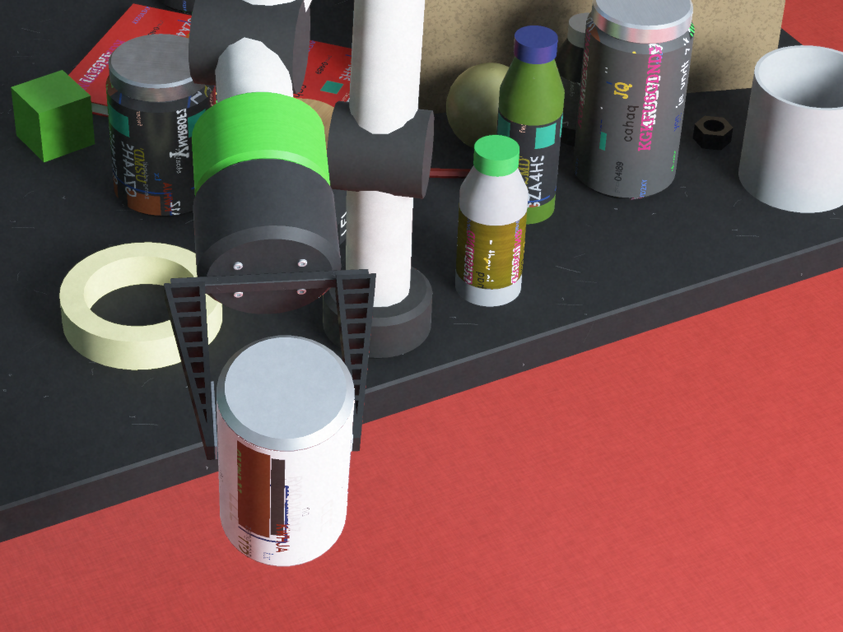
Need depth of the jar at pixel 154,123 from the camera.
The jar at pixel 154,123 sits about 139 centimetres away.

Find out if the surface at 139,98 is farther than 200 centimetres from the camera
No.

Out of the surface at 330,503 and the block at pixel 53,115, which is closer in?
I'd say the surface at 330,503.

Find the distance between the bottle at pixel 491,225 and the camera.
The camera is 134 centimetres from the bottle at pixel 491,225.

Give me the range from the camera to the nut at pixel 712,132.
Roughly 153 centimetres.

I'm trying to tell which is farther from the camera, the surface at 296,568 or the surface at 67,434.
The surface at 296,568 is further away.

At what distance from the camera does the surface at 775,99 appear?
Estimated at 144 centimetres.

